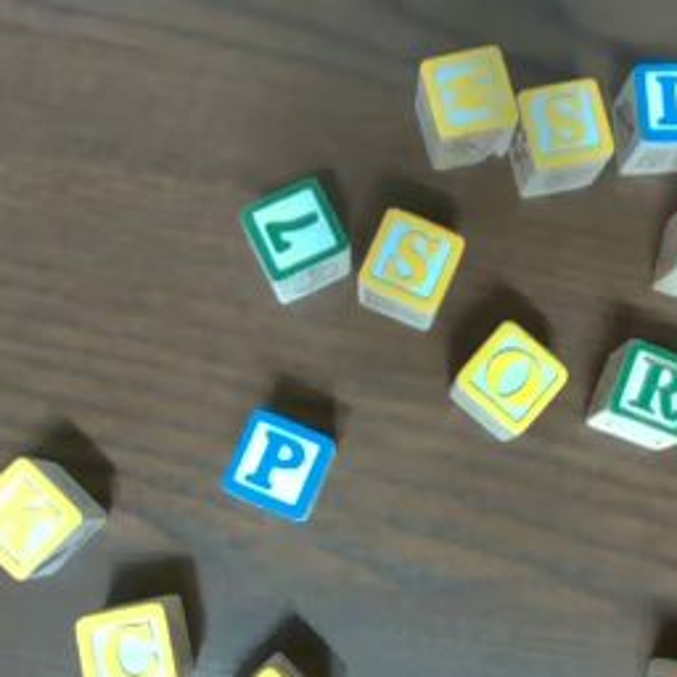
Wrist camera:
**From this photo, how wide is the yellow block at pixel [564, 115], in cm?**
Roughly 3.2 cm

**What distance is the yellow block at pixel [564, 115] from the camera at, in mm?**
Roughly 310 mm

